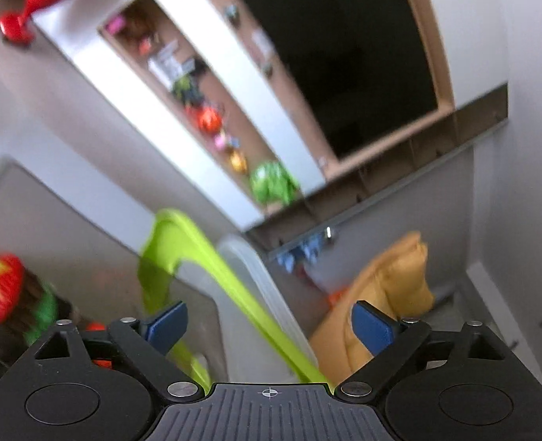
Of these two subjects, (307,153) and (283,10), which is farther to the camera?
(307,153)

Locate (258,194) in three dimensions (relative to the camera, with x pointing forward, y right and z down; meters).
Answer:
(2.435, -0.104, -0.213)

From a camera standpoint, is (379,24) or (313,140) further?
(313,140)

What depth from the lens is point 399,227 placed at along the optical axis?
3.142 metres

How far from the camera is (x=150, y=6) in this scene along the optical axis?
143.2 centimetres

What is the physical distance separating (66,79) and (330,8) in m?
1.680

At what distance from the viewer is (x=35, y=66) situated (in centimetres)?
103.9

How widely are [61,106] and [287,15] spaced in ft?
4.709

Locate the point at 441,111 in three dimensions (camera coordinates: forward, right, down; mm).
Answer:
(2155, 1498, -972)

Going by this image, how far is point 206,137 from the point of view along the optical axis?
2.070 metres

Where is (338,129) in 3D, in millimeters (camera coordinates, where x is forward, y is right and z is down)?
(2218, 535, -719)

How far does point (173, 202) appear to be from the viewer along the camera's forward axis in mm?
1836

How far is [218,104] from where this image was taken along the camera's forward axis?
2.088 meters

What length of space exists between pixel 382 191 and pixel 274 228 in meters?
1.113

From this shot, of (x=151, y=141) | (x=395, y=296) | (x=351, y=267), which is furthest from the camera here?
(x=351, y=267)

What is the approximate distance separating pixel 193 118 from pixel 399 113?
162.4 centimetres

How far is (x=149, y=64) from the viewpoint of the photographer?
5.468ft

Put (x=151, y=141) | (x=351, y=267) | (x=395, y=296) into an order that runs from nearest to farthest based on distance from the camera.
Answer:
(x=395, y=296)
(x=151, y=141)
(x=351, y=267)

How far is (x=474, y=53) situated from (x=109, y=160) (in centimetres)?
270.9

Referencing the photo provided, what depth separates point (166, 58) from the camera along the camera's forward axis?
68.53 inches

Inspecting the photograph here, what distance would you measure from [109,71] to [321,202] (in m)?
2.090

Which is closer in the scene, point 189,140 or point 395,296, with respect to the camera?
point 395,296

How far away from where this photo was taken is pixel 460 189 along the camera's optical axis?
113.96 inches
